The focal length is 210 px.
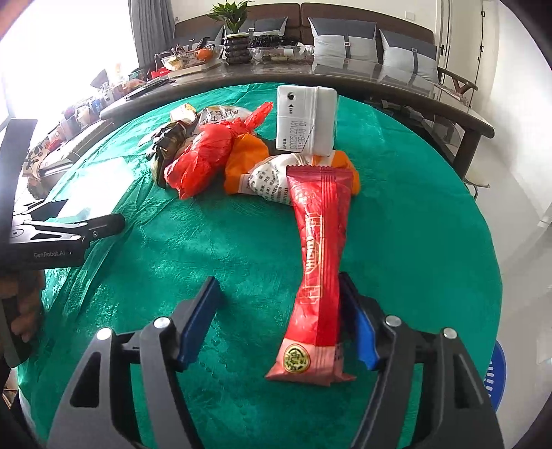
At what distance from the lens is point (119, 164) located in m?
0.233

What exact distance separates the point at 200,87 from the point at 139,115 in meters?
0.250

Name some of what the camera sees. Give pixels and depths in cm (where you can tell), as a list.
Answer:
- blue basket (495, 376)
- orange bag (247, 161): 15.7 cm
- long red snack wrapper (319, 273): 8.9 cm
- milk carton (307, 119): 12.3 cm
- red plastic bag (204, 155): 15.0 cm

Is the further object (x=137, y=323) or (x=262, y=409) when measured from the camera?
(x=137, y=323)

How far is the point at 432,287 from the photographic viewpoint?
11.1 cm

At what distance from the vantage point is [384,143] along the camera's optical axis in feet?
0.745

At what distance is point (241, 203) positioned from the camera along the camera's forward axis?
165 millimetres

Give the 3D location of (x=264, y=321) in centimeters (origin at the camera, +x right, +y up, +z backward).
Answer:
(-0.6, -5.0, -10.8)

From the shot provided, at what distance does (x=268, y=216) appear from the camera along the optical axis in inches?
6.14

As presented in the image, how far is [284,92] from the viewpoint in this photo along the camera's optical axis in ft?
0.388

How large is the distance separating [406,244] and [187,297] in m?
0.153

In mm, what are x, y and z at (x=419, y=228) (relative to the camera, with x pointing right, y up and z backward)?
(115, 1, -143)

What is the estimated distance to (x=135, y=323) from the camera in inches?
4.07

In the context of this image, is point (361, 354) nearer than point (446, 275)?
Yes

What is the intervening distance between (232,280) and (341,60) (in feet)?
5.673

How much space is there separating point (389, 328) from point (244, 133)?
0.163m

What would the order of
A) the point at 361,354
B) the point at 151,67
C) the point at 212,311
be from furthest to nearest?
the point at 151,67 > the point at 212,311 > the point at 361,354

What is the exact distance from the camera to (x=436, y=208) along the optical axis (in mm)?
156
